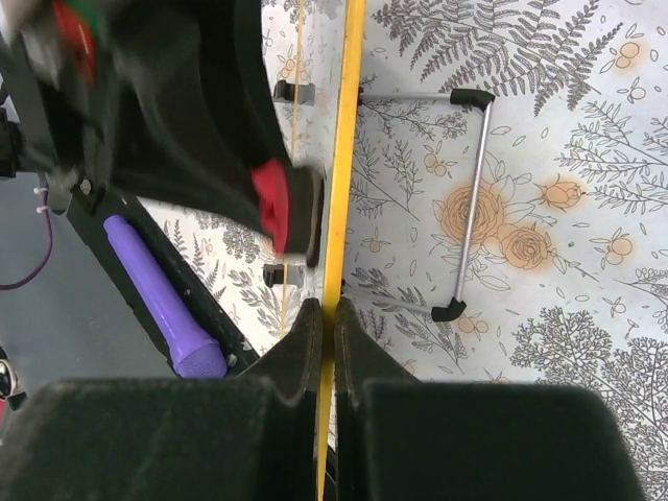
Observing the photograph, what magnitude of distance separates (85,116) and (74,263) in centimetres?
54.2

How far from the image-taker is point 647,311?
0.235m

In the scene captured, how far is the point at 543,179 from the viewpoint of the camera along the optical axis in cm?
25.5

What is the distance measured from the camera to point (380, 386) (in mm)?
34

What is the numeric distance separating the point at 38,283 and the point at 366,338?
2.392 ft

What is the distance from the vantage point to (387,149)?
1.008ft

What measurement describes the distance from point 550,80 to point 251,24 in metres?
0.198

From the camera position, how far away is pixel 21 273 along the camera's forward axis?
26.60 inches

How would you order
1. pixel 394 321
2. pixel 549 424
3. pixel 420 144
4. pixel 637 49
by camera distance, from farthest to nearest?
1. pixel 394 321
2. pixel 420 144
3. pixel 637 49
4. pixel 549 424

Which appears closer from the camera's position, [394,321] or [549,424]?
[549,424]

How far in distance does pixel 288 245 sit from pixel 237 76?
0.061m

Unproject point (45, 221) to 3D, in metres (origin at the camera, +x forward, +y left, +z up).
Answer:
(0.609, 0.434, 0.050)

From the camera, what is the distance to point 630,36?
224 mm

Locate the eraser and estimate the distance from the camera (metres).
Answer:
(284, 207), 0.152 metres

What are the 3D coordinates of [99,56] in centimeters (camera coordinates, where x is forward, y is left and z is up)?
(9.4, 5.5, 4.6)

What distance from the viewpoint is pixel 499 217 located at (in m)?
0.271

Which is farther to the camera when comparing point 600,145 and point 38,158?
point 600,145

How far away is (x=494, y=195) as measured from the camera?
0.891 ft
